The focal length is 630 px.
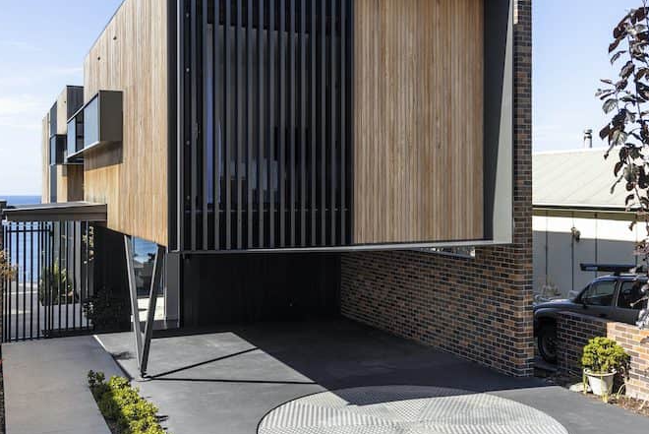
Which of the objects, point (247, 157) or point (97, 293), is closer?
point (247, 157)

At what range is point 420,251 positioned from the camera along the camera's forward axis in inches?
471

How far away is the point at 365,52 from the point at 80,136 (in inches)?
318

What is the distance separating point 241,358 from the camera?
1121 centimetres

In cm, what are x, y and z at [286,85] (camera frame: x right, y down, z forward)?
(-50, -174, 831)

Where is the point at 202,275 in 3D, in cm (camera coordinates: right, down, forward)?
(-275, 130, 1430)

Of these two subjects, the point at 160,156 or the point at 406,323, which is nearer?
the point at 160,156

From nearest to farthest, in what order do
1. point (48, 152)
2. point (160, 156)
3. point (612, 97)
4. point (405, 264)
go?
point (612, 97) < point (160, 156) < point (405, 264) < point (48, 152)

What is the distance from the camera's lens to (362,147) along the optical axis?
8.65m

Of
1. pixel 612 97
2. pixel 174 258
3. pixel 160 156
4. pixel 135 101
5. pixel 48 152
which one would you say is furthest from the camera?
pixel 48 152

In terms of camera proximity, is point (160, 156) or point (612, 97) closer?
point (612, 97)

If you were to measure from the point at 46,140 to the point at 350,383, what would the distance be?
841 inches

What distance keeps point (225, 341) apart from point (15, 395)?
4.34 m

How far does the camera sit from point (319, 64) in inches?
332

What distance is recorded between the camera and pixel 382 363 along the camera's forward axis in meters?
10.7

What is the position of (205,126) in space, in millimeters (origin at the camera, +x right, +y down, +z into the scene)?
(-1488, -1129, 7881)

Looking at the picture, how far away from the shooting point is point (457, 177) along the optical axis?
9.32 metres

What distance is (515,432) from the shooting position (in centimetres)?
742

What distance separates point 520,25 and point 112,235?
10.9 meters

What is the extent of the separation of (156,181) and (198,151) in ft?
2.86

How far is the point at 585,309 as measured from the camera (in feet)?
34.2

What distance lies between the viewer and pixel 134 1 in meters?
9.67

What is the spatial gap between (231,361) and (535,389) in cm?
499
